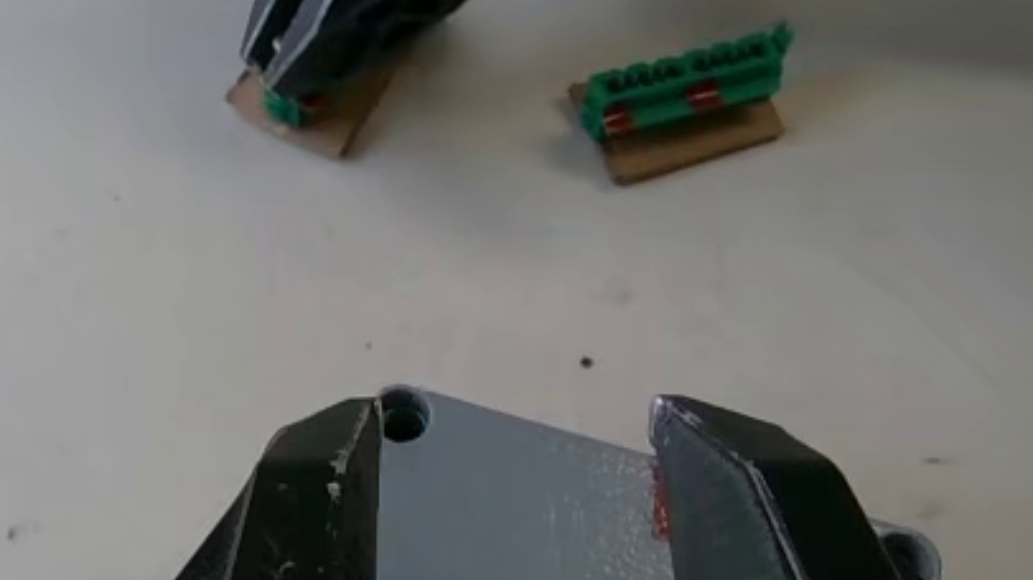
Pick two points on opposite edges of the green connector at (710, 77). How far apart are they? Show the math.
Physical span ≈ 4.6 cm
Edge pixels: (581, 113), (783, 58)
Span in pixels = √((783 - 581)² + (113 - 58)²) = 209 px
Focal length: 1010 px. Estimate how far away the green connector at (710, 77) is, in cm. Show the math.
Distance = focal length · physical span / span in pixels = 1010 · 4.6 / 209 = 22.2 cm
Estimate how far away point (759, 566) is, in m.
0.071
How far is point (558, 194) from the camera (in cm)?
22.4
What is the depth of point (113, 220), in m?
0.217
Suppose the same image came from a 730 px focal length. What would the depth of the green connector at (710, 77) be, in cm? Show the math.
Distance = focal length · physical span / span in pixels = 730 · 4.6 / 209 = 16.1 cm
